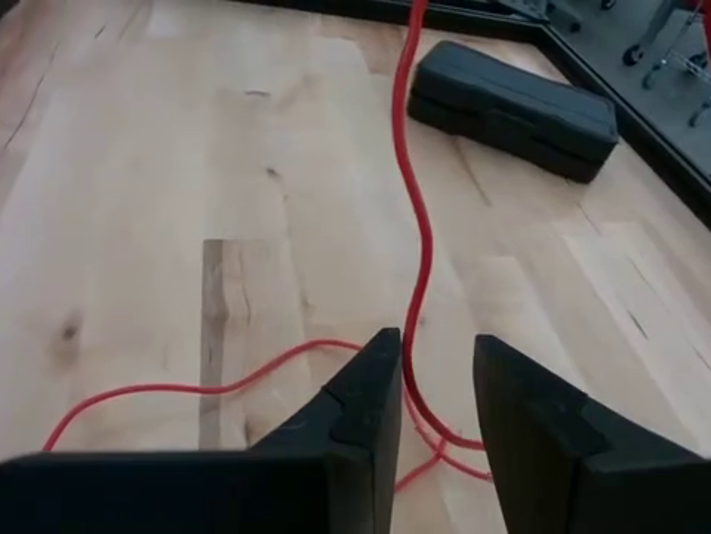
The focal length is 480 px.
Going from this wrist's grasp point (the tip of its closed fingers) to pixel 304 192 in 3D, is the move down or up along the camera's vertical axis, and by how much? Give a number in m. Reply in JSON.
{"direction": "up", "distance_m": 0.064}

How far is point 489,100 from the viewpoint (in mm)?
343

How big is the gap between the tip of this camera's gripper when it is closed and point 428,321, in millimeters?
132

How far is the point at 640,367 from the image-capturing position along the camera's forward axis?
0.240 meters

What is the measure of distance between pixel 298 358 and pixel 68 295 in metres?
0.103

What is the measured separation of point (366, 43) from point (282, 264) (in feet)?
0.989

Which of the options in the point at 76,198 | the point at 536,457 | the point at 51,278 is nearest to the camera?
the point at 536,457

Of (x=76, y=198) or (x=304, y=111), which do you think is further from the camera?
(x=304, y=111)

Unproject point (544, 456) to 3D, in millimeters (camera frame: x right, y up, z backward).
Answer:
(27, -27, -66)

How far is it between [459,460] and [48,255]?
0.204m

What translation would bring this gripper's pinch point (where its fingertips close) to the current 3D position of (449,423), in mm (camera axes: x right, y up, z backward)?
(21, -48, -94)

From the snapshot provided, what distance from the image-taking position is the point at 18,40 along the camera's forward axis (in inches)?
13.87

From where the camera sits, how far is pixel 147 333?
0.689 feet

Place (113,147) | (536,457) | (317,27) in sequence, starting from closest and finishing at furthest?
(536,457) < (113,147) < (317,27)

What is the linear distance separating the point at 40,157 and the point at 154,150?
5.7cm

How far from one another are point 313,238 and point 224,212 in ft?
0.165

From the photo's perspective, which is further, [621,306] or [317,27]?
[317,27]

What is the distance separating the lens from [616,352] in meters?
0.244

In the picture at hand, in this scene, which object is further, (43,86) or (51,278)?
(43,86)

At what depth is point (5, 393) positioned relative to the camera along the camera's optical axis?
0.604ft

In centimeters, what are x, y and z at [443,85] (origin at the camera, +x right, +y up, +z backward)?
(6.6, 13.4, -34.9)

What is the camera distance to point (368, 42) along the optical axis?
461mm

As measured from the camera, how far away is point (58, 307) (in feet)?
0.695

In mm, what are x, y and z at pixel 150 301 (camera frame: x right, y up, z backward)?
(-90, -16, -221)

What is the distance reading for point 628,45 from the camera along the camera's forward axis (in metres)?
2.921

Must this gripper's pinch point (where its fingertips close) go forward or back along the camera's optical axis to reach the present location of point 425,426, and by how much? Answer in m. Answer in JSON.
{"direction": "forward", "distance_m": 0.092}

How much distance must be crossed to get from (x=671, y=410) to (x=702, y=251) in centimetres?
15.7
